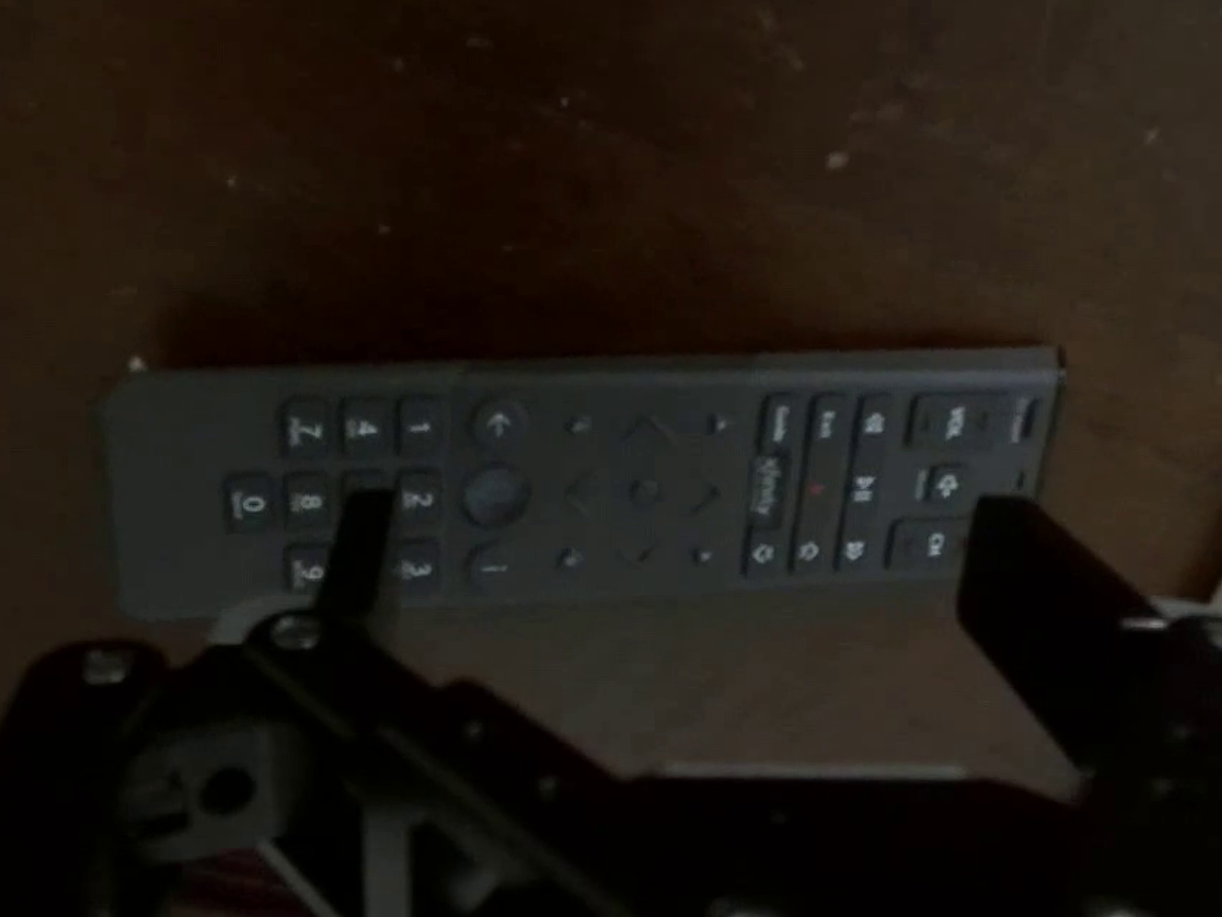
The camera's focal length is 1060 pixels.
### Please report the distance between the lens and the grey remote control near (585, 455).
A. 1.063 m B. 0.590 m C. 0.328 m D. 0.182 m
D. 0.182 m

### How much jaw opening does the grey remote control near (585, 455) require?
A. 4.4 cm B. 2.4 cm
A. 4.4 cm

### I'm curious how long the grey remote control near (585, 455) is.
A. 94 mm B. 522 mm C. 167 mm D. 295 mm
C. 167 mm

